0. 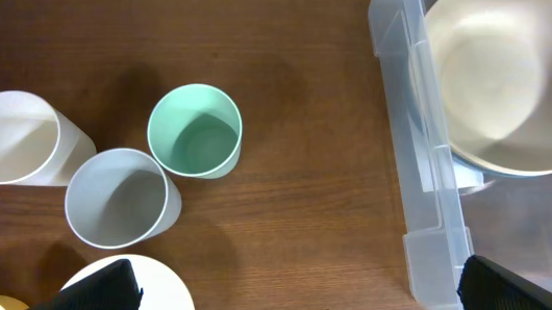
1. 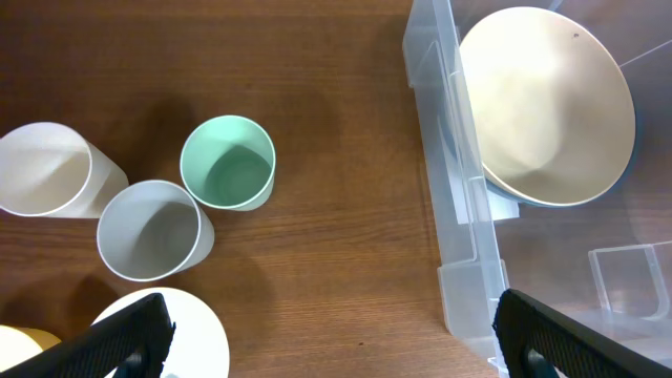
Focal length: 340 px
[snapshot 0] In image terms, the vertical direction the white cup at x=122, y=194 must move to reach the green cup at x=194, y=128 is up.
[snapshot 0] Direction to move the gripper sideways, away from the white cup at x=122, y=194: right.
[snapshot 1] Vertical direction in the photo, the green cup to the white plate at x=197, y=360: down.
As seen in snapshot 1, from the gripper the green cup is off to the left.
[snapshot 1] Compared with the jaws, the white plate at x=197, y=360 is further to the left in the image.
